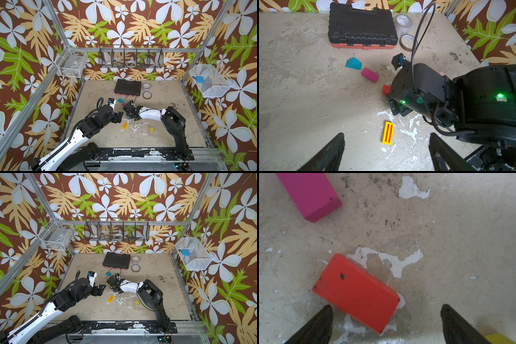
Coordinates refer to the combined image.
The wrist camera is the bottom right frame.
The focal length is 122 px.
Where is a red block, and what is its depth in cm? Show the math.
Location: (356, 293)
Endpoints: (323, 270), (391, 315)
Span in the image = sqrt((391 - 323)**2 + (315 - 270)**2) = 82 px
Actual span ~ 5.9 cm
Distance from the camera = focal length * actual span / span in the image = 122 * 5.9 / 82 = 8.8 cm
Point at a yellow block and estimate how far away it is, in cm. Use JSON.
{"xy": [505, 343], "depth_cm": 10.6}
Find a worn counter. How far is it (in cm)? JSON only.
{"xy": [475, 230], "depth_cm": 12.2}
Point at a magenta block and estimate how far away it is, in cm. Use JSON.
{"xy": [300, 177], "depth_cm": 8.7}
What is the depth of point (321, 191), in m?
0.089
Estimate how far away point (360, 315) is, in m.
0.088
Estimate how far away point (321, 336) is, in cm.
8.2
